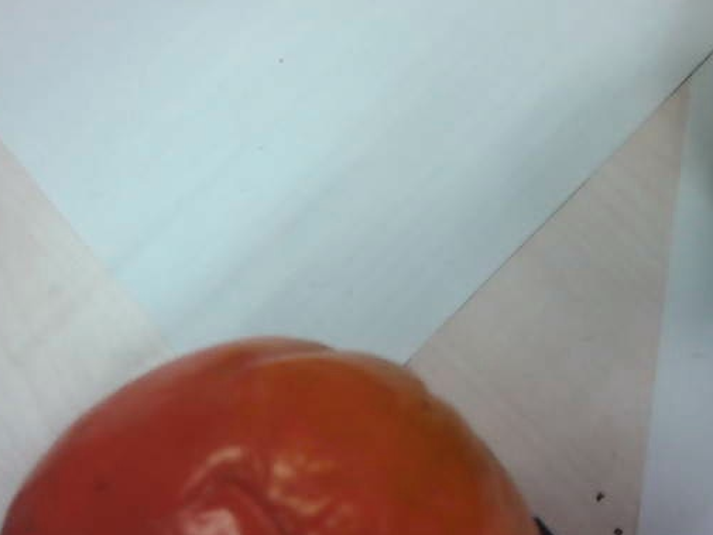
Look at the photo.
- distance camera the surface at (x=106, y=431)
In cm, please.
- 8.2 cm
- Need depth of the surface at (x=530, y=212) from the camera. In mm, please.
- 177 mm
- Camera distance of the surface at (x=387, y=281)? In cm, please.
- 18.1 cm
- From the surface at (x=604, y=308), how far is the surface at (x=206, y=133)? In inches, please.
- 5.3 in
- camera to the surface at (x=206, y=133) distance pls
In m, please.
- 0.213 m
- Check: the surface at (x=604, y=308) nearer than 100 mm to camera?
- No
